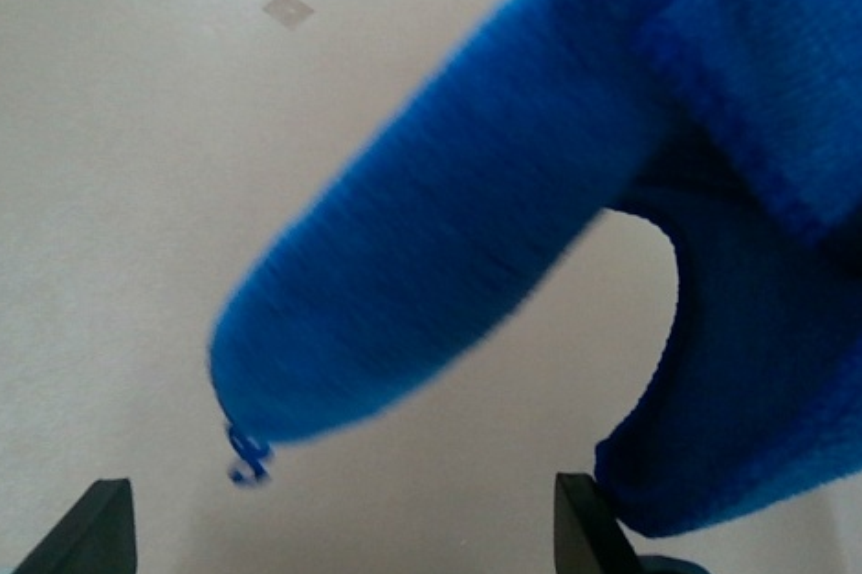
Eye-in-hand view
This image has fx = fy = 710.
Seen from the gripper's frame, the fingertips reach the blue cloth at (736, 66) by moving six centimetres to the right, nine centimetres up and six centimetres back.
